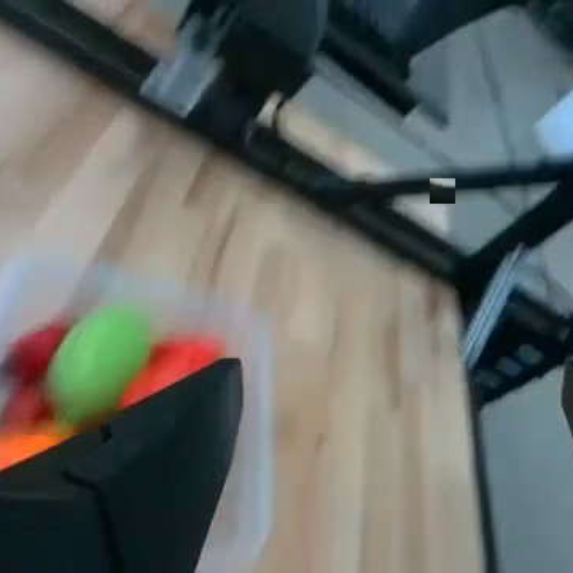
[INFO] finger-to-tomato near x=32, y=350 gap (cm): 29
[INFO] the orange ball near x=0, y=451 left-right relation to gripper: left
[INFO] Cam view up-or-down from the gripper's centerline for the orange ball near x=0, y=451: down
